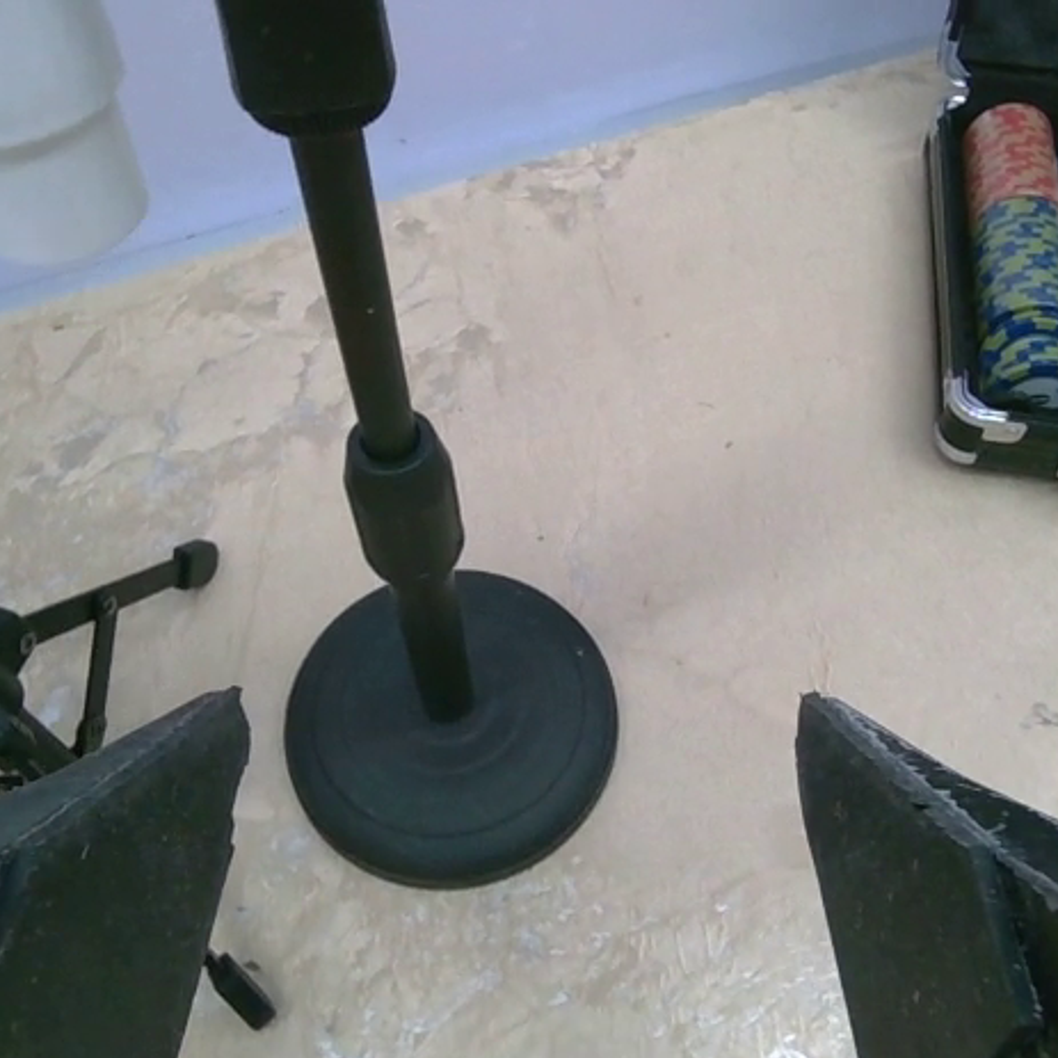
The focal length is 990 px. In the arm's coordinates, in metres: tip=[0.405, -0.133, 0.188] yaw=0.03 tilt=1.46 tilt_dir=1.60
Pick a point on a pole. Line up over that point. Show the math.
Pole: pixel (378, 343)
Where the gripper would land: (557, 977)
Gap right in the picture ≈ -0.027 m
Gap up in the picture ≈ 0.070 m
Picture right, in the arm's axes = (cos(yaw), sin(yaw)) = (cos(0.03), sin(0.03)) = (1.000, 0.030)
Picture up, in the arm's axes = (-sin(yaw), cos(yaw)) = (-0.030, 1.000)
Move = gap right · picture right + gap up · picture up = -0.027 · (1.000, 0.030) + 0.070 · (-0.030, 1.000) = (-0.029, 0.069) m
Target = tip + move = (0.405, -0.133) + (-0.029, 0.069) = (0.376, -0.064) m
Length of the move = √((-0.029)² + 0.069²) = 0.075 m
Lined up already (within 0.02 m)? 0.075 ≥ 0.02, so no
